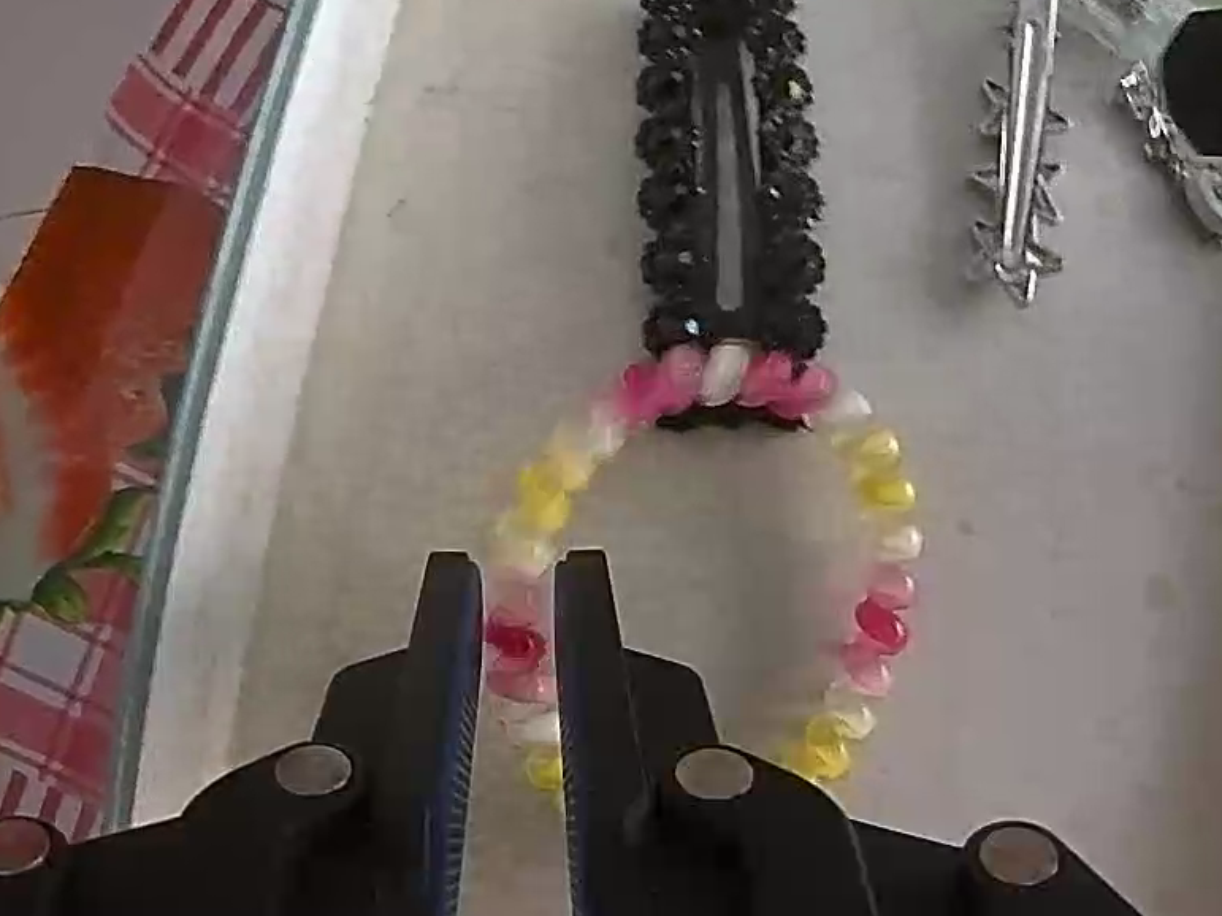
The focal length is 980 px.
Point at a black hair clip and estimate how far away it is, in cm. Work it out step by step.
Position in the image: (728, 145)
Endpoints: (644, 168), (812, 163)
Apparent size = √((812 - 644)² + (168 - 163)²) = 168 px
True size ≈ 2.7 cm
Depth = focal length · true size / apparent size = 980 · 2.7 / 168 = 15.8 cm
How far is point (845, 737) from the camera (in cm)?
12.7
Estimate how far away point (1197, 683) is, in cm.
12.7
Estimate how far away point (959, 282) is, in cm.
15.0
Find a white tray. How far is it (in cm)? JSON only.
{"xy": [1211, 531], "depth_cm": 13.4}
